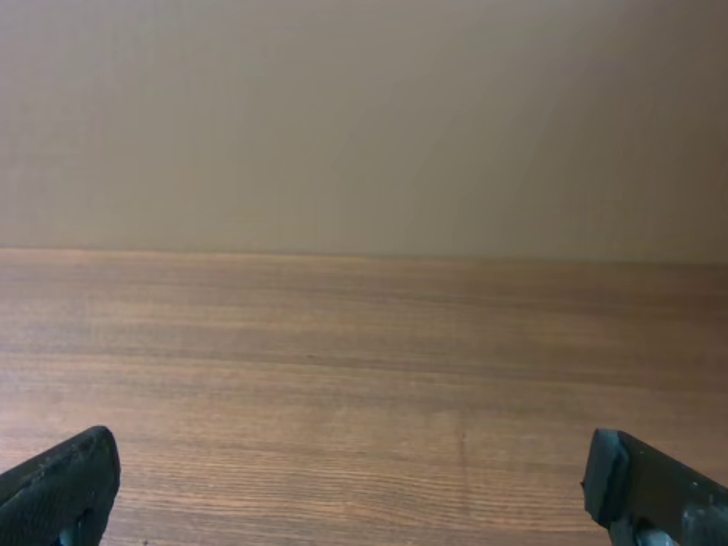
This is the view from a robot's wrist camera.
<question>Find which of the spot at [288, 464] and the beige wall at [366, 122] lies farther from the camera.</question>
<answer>The beige wall at [366, 122]</answer>
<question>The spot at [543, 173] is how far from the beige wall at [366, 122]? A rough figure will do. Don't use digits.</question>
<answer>Twenty-two centimetres</answer>
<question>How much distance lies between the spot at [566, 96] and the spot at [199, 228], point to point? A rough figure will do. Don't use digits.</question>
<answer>Forty-six centimetres</answer>
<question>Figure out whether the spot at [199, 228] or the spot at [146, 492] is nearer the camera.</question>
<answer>The spot at [146, 492]</answer>
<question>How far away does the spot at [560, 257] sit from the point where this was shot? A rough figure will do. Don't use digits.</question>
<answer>Sixty-three centimetres</answer>
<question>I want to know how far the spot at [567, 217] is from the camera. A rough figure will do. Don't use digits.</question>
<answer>Sixty centimetres</answer>
